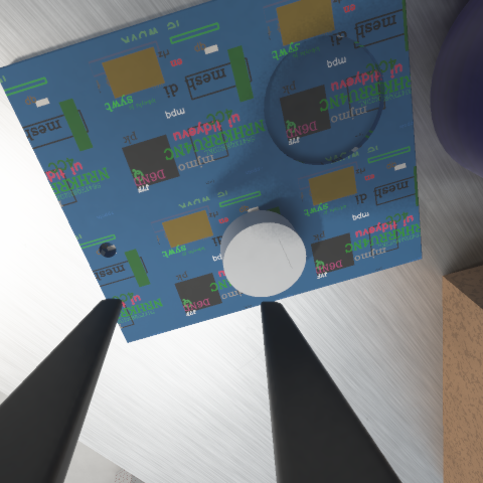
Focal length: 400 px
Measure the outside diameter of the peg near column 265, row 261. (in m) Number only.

0.032

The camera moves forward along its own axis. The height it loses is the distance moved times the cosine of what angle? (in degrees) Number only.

26

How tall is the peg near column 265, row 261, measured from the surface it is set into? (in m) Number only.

0.013

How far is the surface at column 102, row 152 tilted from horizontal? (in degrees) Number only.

0

